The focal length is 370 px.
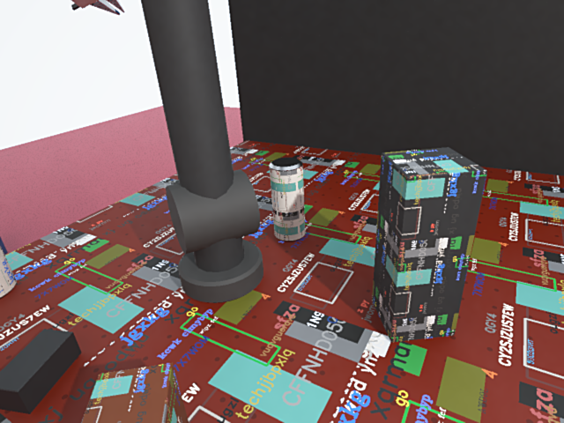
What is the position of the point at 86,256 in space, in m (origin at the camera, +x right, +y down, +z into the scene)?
(-0.327, 0.076, 0.624)

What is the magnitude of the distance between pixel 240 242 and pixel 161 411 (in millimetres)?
261

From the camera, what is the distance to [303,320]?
1.515 ft

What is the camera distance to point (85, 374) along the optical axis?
40.8cm

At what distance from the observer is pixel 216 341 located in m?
0.439

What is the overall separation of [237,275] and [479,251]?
1.215 feet

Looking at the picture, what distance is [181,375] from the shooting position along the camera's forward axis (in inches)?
15.70

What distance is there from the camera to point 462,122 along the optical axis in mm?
856

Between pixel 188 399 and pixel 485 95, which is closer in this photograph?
pixel 188 399

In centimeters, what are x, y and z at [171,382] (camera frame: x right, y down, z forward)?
(-9.0, 14.0, 30.4)

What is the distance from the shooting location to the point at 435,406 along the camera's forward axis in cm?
35.0

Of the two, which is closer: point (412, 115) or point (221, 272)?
point (221, 272)

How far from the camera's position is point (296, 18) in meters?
0.949

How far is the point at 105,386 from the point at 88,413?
0.023 meters

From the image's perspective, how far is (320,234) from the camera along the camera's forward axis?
0.643 metres

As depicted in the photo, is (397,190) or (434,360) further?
(434,360)

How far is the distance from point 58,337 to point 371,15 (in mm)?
869
